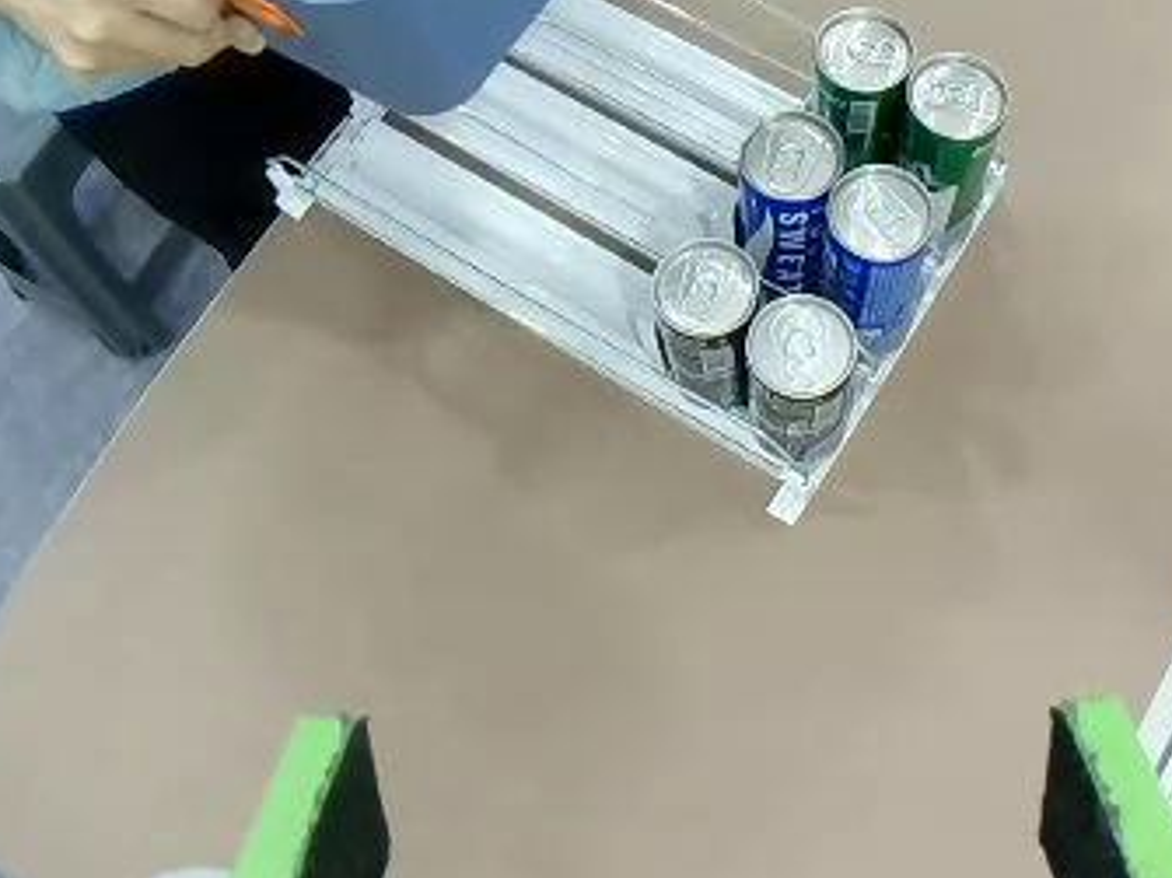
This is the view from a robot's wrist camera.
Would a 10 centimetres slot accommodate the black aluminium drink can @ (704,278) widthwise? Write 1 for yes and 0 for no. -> 1
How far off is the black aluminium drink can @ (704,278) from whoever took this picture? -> 60.2 centimetres
